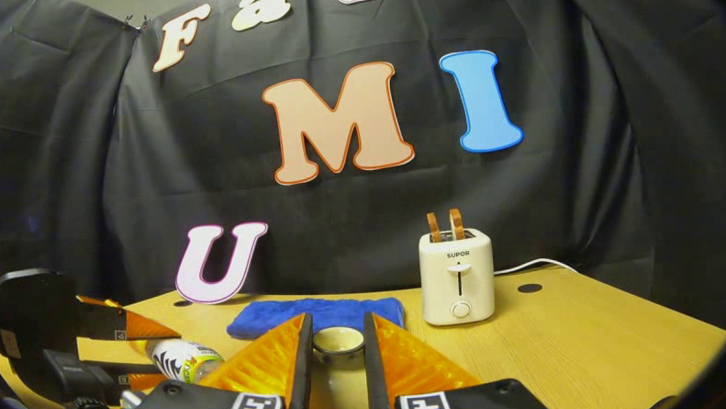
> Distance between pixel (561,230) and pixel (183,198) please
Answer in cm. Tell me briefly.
Approximately 108.4 centimetres.
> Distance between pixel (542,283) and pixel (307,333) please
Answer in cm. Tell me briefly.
Approximately 62.2 centimetres.
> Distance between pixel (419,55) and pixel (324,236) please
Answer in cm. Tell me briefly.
Approximately 62.2 centimetres.
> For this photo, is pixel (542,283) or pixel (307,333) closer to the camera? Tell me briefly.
Pixel (307,333) is nearer the lens.
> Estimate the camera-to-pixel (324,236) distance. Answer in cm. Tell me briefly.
It's about 75.5 centimetres away.
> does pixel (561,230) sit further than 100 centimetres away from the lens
no
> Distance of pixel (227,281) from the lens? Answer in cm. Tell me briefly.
That's 72.3 centimetres.
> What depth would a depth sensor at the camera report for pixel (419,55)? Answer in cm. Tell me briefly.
Close to 71.9 centimetres.
